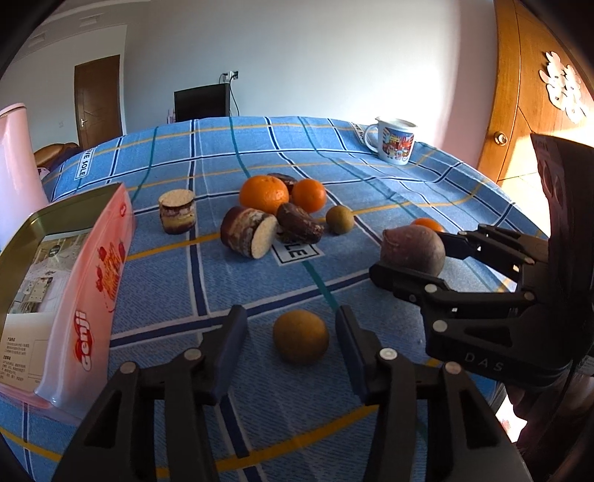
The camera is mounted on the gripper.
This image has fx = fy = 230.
Operator: Sweeping across the image from its left edge, which of the printed mug or the small round brown-yellow fruit located at <300, 333> would the gripper draw level with first?
Robot: the small round brown-yellow fruit
Operator: Would lifting the brown fruit located at <413, 246> straight up in the picture leave it on the right side of the image?
Robot: yes
Operator: If the printed mug tows the small round brown-yellow fruit located at <300, 333> behind it, which way is the pair heading in the image, right or left?
Robot: right
Operator: Using a depth slice that isolates whichever of the printed mug and the small round brown-yellow fruit located at <300, 333> is nearer, would the slice contain the small round brown-yellow fruit located at <300, 333>?
Robot: yes
